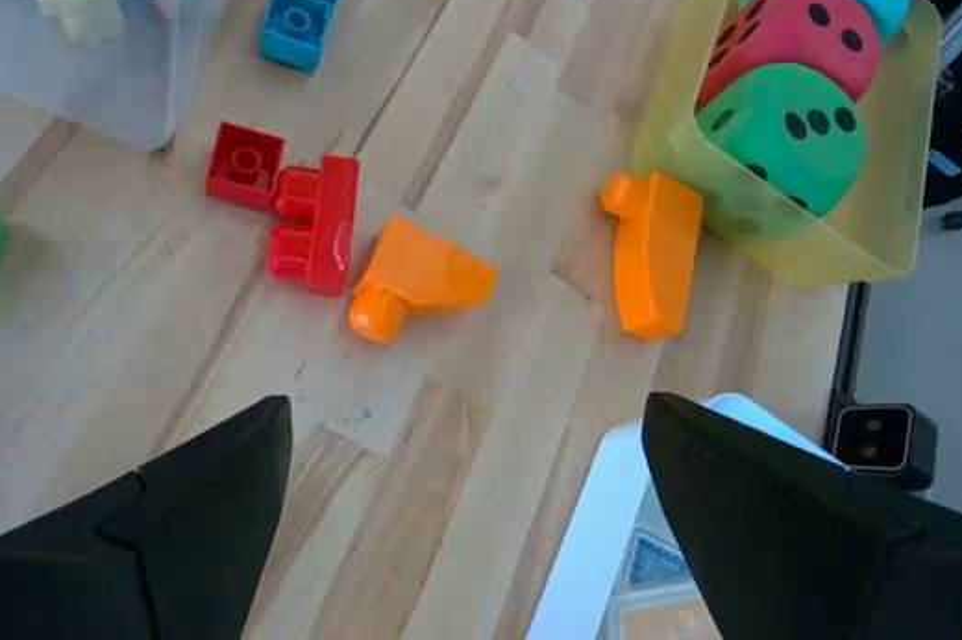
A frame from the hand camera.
So how long's the orange block at 657,206 in mm?
=> In the real world, the longest dimension of the orange block at 657,206 is about 100 millimetres.
Of the orange block at 657,206 and the red block at 250,150, which has the smaller depth?
=> Of the orange block at 657,206 and the red block at 250,150, the lower depth value goes to the red block.
How wide does the hand have to open to take the red block at 250,150 in mm?
=> To fit around the red block at 250,150, the fingers should spread 31 millimetres.
I'm curious how wide the orange block at 657,206 is. I need it in mm.
=> From the image, the width of the orange block at 657,206 is estimated at 46 millimetres.
